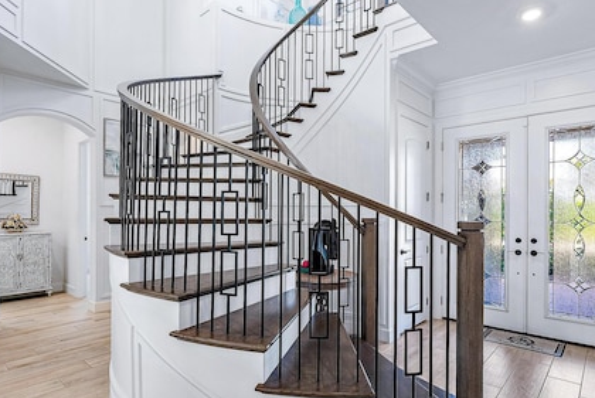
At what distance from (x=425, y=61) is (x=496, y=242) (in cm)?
200

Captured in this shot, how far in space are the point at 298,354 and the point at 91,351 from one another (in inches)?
94.4

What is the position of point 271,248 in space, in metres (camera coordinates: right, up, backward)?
(-0.18, -0.36, -2.64)

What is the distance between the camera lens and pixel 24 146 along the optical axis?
18.4ft

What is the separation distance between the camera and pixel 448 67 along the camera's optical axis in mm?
3881

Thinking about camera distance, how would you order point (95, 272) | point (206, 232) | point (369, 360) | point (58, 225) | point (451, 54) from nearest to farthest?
1. point (369, 360)
2. point (206, 232)
3. point (451, 54)
4. point (95, 272)
5. point (58, 225)

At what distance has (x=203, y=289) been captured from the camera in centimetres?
189

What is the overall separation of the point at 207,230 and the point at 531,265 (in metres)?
3.16

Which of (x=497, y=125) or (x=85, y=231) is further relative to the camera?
(x=85, y=231)

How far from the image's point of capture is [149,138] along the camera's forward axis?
230cm

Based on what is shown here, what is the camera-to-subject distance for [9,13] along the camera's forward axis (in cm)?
327

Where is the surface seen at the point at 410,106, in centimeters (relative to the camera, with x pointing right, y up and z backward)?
(117, 94, -396)

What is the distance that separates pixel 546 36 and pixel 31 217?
667cm

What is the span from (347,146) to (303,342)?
2.25 meters

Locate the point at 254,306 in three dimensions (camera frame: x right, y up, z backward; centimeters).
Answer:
(-26, -64, -220)

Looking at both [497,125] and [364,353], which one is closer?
[364,353]

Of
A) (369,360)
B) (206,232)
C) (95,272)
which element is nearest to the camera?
(369,360)

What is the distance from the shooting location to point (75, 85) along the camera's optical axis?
4.49 meters

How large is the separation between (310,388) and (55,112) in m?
4.33

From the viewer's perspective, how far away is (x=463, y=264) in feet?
5.49

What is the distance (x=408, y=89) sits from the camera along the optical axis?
3939mm

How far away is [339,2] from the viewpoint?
437cm

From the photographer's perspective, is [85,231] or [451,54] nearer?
[451,54]
